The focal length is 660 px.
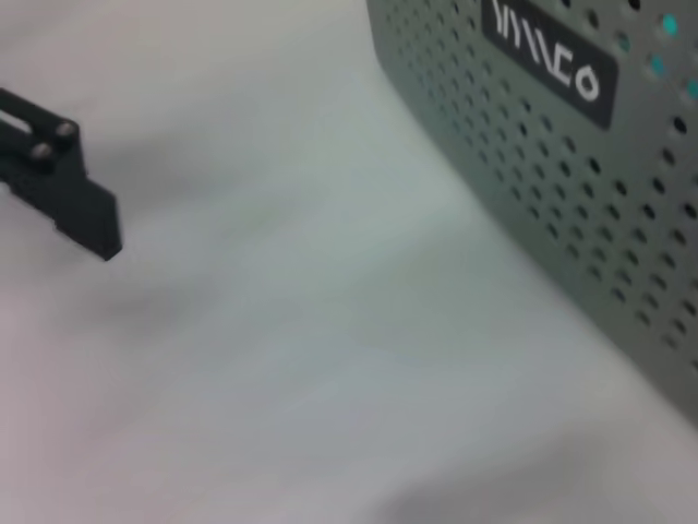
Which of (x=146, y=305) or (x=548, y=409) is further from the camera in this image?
(x=146, y=305)

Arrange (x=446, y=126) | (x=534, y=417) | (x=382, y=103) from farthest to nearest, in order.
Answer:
(x=382, y=103)
(x=446, y=126)
(x=534, y=417)

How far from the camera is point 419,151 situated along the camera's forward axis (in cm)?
30.7

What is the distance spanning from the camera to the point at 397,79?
0.308 m

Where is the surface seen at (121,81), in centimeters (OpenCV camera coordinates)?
(-12.8, -9.9, 36.3)

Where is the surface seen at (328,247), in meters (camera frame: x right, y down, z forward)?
(-0.012, -0.007, 0.282)

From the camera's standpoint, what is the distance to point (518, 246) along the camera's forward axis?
268 millimetres

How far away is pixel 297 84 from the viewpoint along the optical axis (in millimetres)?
343

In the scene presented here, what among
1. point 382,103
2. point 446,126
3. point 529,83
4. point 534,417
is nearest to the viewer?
point 529,83

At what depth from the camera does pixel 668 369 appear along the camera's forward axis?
0.695 ft

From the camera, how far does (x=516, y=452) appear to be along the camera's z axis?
22.2cm

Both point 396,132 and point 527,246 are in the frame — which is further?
point 396,132

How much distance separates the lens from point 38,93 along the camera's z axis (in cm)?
36.8

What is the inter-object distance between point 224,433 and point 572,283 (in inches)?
5.41

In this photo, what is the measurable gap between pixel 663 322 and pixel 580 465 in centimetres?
5.5

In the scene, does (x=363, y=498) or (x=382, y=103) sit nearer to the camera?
(x=363, y=498)

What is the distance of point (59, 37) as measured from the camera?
1.291 ft

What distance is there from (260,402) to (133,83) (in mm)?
207

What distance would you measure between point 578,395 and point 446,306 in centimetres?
5.8

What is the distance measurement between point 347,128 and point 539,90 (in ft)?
0.472

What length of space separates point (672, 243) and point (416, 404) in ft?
0.342

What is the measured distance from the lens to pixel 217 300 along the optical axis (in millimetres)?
274

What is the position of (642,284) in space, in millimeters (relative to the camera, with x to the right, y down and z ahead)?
(85, 6, 196)
